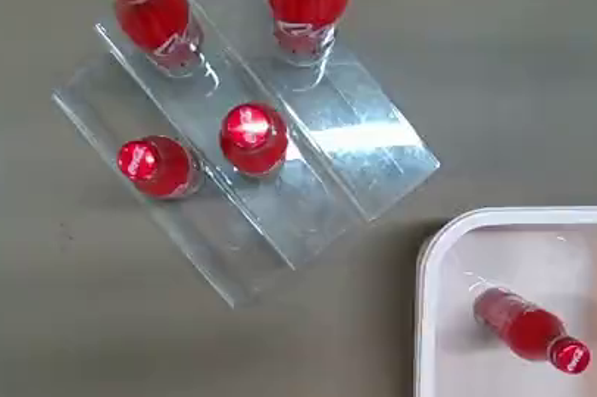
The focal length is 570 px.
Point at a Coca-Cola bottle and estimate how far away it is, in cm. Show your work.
Location: (534, 331)
Endpoints: (519, 354), (543, 310)
Size in pixels = √((543 − 519)² + (354 − 310)²) = 50 px
Real size ≈ 4.7 cm
Distance = focal length × real size ÷ size in pixels = 570 × 4.7 ÷ 50 = 53.6 cm
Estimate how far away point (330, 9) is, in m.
0.341
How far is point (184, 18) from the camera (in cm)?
40.4
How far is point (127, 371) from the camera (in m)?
0.642
